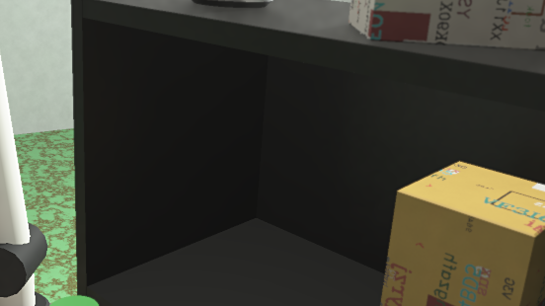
1. What is the Euclidean distance between the surface at [26, 290] and the surface at [51, 217]?
218.2 centimetres
2. If you measured straight from the surface at [54, 233] to the surface at [97, 260] with a ruler, what would you get?
232.1 centimetres
3. What distance separates the surface at [364, 261] from the camera?
48.4 centimetres
4. Tell me the distance from the viewpoint to the surface at [97, 260].
42.0 centimetres
5. distance from camera to the surface at [2, 259]?
63.0 centimetres
6. Where along the depth axis is the surface at [54, 233], counting from the camera?
257.6 centimetres
